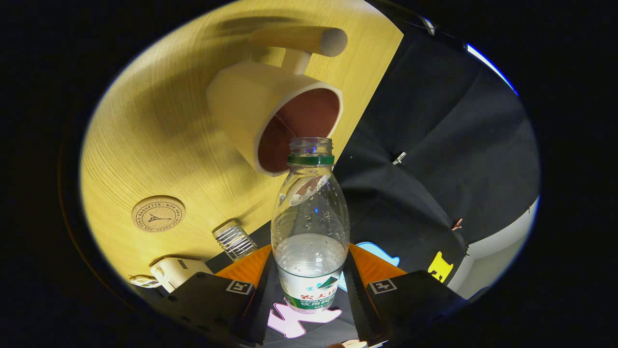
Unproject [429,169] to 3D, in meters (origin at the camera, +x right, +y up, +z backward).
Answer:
(0.693, 0.075, -0.750)

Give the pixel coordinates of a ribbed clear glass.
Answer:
[234,239]

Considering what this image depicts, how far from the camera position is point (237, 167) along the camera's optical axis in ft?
1.03

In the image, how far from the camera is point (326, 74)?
10.13 inches

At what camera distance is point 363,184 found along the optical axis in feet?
2.67

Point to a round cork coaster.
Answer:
(158, 213)

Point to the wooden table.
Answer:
[159, 144]

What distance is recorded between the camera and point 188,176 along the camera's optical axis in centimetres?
22.0

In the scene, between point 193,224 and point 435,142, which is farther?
point 435,142

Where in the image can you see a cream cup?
[270,120]

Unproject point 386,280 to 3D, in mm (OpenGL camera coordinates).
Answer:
(44, -68, -69)

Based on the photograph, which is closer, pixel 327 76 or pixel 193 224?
pixel 327 76

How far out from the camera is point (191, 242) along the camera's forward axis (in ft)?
1.13

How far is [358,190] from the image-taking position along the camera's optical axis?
0.78 m

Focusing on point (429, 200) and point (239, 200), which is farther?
point (429, 200)

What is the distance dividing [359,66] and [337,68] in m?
0.09

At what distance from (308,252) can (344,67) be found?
0.40 meters

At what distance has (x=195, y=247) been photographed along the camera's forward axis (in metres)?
0.37

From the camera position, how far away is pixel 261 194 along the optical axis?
483 mm

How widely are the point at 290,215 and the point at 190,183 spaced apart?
256 mm

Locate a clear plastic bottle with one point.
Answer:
(310, 227)

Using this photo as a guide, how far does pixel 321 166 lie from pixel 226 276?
10.8cm
